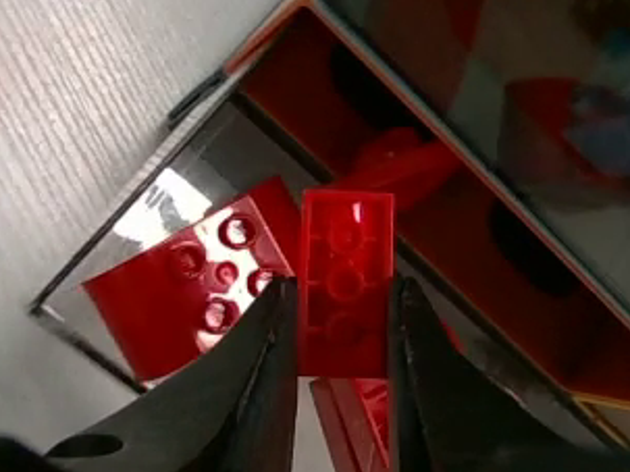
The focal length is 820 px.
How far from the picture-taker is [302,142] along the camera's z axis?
251 mm

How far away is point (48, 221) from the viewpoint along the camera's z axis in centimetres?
30.6

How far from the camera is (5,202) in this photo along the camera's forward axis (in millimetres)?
301

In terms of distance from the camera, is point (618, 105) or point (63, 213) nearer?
point (618, 105)

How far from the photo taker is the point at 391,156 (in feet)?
0.752

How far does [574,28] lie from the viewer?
13.2cm

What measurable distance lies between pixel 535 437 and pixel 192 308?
15.2cm

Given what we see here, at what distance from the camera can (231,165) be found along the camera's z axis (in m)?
0.253

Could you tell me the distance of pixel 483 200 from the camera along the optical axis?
0.273m

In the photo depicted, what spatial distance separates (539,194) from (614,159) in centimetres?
3.2

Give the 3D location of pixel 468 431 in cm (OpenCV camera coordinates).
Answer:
(1.5, 1.9, 7.9)

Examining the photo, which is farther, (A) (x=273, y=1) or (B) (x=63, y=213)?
(A) (x=273, y=1)

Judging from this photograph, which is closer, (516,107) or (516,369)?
(516,107)

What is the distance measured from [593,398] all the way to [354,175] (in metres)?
0.115

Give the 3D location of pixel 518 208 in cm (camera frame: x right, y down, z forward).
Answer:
(5.0, -0.7, 19.5)

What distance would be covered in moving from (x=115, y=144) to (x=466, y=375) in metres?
0.244

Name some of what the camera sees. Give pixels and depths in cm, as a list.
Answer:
- red brick (346, 252): 14.3 cm

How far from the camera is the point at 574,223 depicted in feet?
0.611
